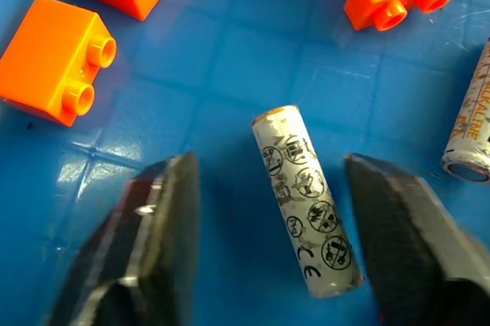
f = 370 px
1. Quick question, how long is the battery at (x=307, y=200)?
I'd say 4.6 cm.
